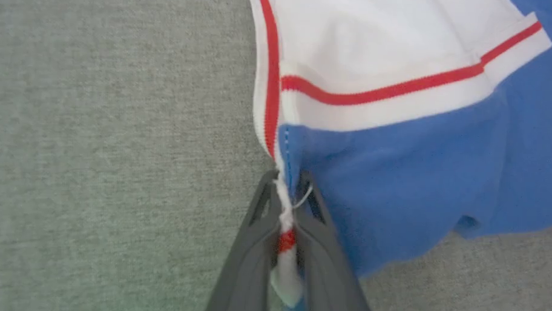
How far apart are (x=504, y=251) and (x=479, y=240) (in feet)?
0.05

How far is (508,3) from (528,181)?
108mm

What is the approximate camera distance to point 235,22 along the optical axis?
12.9cm

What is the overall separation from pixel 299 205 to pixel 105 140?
72mm

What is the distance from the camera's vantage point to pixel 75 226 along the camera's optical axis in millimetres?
99

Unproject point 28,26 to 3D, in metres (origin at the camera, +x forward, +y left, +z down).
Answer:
(0.115, 0.095, -0.049)

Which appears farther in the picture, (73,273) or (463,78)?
(463,78)

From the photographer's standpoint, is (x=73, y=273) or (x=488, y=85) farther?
(x=488, y=85)

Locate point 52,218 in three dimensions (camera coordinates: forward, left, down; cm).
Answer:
(9.9, 7.1, 2.0)

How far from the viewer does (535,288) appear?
0.13 m

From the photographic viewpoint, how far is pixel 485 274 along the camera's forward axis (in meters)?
0.12

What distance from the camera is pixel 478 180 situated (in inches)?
4.43

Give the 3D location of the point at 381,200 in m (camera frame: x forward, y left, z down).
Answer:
(0.109, -0.039, 0.017)

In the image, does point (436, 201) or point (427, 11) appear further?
point (427, 11)

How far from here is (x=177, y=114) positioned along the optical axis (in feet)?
0.37

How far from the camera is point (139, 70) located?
11.6 centimetres

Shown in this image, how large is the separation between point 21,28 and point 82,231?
82 mm

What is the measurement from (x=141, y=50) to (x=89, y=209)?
6.2 centimetres

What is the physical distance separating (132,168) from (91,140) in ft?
0.06

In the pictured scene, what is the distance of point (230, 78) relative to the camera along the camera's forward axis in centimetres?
12.0

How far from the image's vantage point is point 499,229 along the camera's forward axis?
12.2 centimetres
